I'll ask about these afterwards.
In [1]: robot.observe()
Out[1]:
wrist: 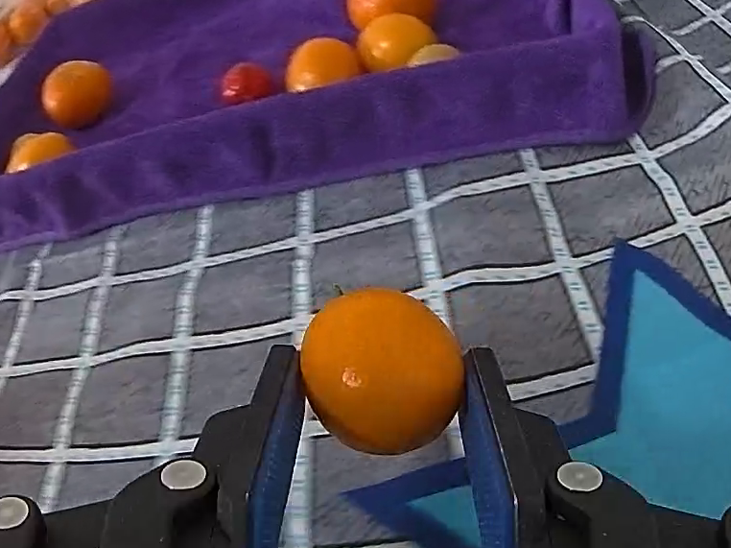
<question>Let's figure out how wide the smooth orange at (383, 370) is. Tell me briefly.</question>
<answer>Just about 3.0 centimetres.</answer>
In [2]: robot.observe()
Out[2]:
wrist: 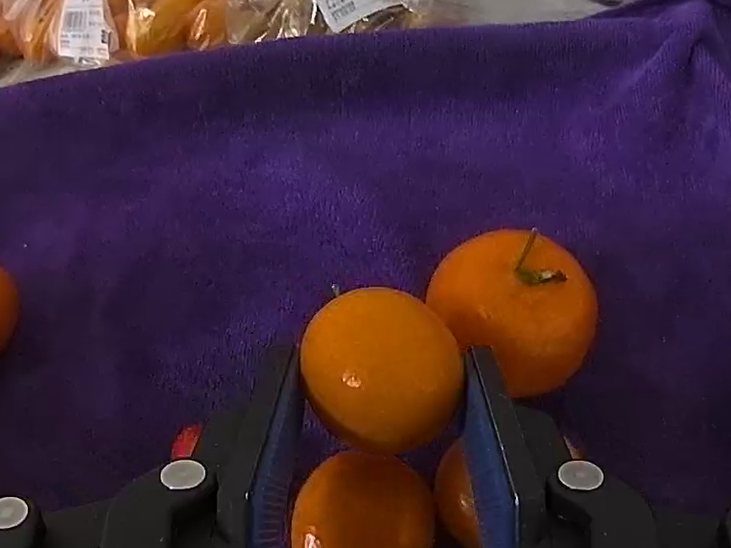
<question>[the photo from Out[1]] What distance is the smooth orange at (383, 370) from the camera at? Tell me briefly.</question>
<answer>Somewhere near 10.3 centimetres.</answer>
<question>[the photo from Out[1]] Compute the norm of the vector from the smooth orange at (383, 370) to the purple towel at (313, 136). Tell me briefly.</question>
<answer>Estimated: 12.5 centimetres.</answer>
